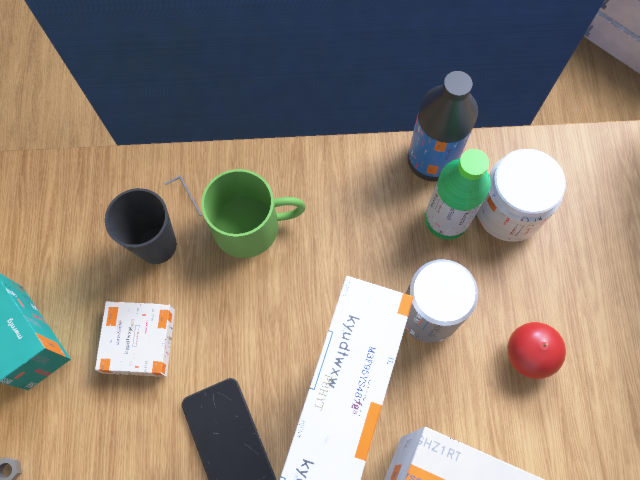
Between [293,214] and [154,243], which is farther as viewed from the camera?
[293,214]

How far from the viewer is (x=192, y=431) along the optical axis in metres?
0.79

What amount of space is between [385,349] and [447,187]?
289 millimetres

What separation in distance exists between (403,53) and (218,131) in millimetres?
464

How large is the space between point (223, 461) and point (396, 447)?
19.9 centimetres

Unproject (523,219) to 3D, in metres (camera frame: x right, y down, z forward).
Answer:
(0.237, -0.024, 0.793)

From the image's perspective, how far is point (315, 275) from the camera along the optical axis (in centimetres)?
85.6

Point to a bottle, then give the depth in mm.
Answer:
(458, 195), 750 mm

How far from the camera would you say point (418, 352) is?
824 mm

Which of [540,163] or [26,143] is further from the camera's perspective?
[26,143]

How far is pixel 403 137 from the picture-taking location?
3.007 feet

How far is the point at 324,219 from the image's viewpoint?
0.88m

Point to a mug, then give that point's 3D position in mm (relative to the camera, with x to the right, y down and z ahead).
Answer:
(244,211), at (-97, -37, 880)

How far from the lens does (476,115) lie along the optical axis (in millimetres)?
777

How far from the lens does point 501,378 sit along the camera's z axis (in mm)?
814

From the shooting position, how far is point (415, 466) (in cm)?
59.1

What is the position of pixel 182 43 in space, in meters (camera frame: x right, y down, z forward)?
(-0.240, -0.343, 1.191)

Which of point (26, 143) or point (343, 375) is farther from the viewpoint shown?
point (26, 143)

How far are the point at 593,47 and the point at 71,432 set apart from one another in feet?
5.70
